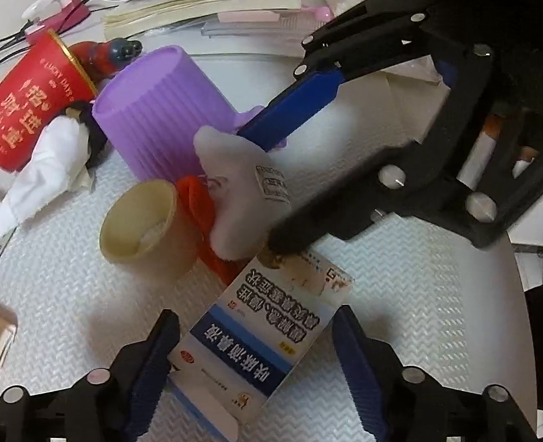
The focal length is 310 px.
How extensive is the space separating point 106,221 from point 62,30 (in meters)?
0.354

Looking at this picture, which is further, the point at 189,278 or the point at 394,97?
the point at 394,97

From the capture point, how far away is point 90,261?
0.134 m

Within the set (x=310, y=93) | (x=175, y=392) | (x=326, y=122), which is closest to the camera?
(x=175, y=392)

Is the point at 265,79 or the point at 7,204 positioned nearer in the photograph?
the point at 7,204

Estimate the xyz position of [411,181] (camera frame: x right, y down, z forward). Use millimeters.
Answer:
(39, -11, 80)

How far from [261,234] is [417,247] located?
9.2 cm

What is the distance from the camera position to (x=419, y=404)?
0.061 meters

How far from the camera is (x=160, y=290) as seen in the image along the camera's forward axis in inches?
5.15

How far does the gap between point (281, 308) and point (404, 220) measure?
3.80 inches

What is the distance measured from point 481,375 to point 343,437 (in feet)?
0.277

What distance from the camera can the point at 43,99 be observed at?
133mm

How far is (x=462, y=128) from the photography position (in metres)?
0.074

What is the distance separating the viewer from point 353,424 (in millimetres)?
108

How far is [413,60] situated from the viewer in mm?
233

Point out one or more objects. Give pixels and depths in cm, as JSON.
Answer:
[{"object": "tabletop", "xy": [433, 350], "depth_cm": 12.8}]

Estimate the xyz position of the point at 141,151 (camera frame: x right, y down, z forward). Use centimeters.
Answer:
(-5.8, -3.2, 12.8)

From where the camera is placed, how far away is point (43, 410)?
54 mm
